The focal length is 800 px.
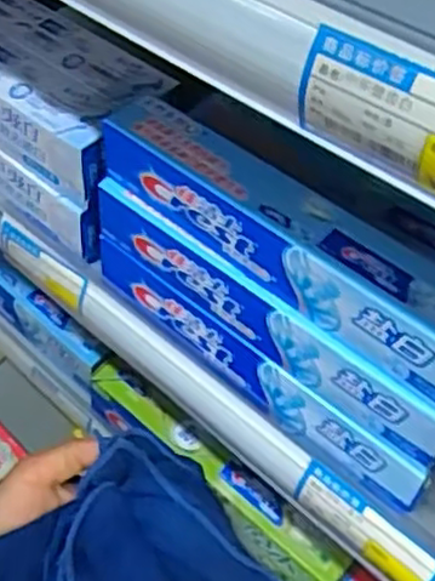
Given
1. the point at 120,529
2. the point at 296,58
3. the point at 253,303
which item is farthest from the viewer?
the point at 120,529

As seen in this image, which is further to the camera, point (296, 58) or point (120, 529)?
point (120, 529)

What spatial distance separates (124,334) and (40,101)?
0.14 m

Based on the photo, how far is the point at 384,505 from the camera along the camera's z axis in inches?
15.77

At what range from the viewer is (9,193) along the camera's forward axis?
48.5 cm

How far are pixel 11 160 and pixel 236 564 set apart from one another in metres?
0.27

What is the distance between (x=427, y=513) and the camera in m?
0.41

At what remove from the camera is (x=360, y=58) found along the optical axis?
0.22 m

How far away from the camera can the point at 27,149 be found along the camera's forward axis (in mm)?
440

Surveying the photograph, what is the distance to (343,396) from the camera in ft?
1.23

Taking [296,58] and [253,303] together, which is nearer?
[296,58]

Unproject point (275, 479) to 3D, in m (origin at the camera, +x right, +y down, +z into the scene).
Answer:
(0.028, 0.096, 0.436)

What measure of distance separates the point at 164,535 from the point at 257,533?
10.5 centimetres

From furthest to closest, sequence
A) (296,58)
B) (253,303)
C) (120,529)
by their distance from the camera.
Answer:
(120,529) → (253,303) → (296,58)

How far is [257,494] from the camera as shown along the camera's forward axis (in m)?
0.57

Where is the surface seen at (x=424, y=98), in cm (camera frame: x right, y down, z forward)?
(5.4, -5.1, 21.2)

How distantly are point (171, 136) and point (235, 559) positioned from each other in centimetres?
25.3

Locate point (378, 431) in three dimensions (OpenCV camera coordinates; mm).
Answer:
(69, 60, 374)

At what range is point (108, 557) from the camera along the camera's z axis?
468 millimetres

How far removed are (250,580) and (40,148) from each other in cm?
27.3

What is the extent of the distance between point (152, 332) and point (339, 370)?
12.9 cm

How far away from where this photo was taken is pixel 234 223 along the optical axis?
14.10 inches
